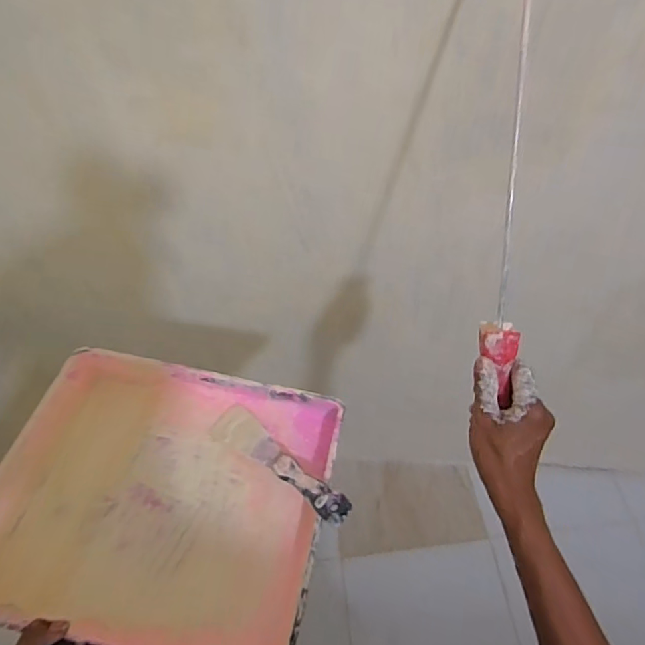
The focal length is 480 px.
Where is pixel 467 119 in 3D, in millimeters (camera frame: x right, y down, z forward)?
(181, -254, 573)

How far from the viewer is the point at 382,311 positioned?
3.023ft

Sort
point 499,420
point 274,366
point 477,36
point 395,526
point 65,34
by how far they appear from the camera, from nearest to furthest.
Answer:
point 499,420, point 477,36, point 65,34, point 274,366, point 395,526

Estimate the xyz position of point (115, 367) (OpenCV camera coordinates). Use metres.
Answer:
(-0.273, 0.055, 0.654)

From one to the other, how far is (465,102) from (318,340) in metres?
0.574

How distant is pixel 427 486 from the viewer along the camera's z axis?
4.777ft

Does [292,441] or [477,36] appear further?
[292,441]

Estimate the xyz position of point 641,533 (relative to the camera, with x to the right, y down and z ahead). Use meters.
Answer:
(0.905, 0.586, 1.445)

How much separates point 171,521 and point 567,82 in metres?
0.669

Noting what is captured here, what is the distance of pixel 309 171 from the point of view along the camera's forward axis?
68.7cm

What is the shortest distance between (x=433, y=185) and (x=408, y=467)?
1.015 meters

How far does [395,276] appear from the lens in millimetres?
840

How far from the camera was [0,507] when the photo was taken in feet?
1.813

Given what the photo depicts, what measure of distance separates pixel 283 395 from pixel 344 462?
91.6cm

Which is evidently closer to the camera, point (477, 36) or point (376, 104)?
point (477, 36)

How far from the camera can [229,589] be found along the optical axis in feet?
1.688

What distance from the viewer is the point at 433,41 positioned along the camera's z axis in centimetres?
50.4

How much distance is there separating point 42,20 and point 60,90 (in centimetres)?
9.4

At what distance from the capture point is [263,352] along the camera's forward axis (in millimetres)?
1052

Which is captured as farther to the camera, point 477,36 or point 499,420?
point 477,36

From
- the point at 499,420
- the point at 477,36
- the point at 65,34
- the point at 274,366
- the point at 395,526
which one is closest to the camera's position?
the point at 499,420

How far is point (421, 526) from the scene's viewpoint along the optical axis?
143.1 centimetres

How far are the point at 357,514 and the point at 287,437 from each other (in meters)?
0.935
